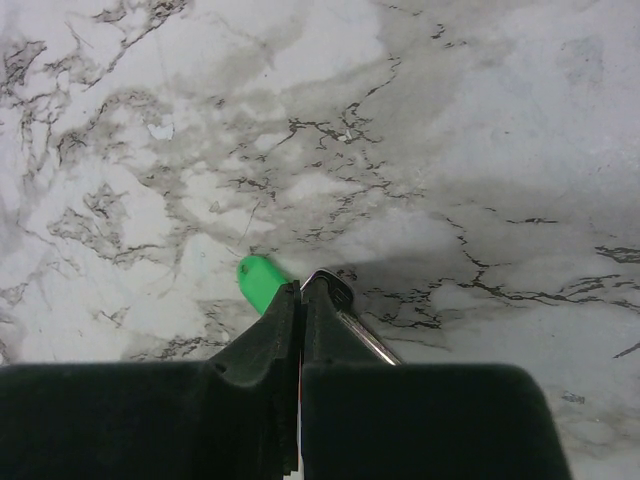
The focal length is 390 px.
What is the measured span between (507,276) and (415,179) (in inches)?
1.73

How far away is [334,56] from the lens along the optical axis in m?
0.138

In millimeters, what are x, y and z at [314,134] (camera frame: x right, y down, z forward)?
(-3, -41, 147)

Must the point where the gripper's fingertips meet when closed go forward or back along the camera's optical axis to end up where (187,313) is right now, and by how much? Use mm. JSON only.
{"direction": "forward", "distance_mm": 45}

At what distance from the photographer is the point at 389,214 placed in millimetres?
141

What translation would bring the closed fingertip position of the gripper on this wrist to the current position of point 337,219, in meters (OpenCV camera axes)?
(0.011, -0.028, 0.001)

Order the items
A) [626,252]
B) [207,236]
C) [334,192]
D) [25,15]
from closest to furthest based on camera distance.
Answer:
[626,252], [334,192], [207,236], [25,15]

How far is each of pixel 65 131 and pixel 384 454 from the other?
240 mm

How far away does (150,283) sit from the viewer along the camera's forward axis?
0.202 metres

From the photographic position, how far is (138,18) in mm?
171

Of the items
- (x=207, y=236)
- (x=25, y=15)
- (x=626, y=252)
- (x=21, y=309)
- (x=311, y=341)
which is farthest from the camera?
(x=21, y=309)

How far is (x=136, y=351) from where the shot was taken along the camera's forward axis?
21.8 cm

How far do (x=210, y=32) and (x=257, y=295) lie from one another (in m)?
0.109

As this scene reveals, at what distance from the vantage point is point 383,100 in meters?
0.134

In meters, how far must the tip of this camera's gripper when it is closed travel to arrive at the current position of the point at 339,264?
0.017

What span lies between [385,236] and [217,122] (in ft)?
0.280

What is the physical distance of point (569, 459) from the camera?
28 millimetres

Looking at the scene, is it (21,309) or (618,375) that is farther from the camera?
(21,309)

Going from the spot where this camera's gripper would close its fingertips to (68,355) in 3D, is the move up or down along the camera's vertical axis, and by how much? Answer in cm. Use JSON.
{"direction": "down", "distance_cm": 5.3}

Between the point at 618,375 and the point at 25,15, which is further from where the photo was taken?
the point at 25,15

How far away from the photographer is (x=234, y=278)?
17.7 centimetres

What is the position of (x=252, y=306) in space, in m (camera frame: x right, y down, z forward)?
(-0.032, 0.029, 0.176)

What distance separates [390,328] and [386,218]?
4.2cm

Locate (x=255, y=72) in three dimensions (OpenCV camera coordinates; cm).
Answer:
(-2.6, -6.6, 15.2)

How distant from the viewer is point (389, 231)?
14.2 centimetres

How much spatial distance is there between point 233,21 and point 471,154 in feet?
0.342

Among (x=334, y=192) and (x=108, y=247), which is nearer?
(x=334, y=192)
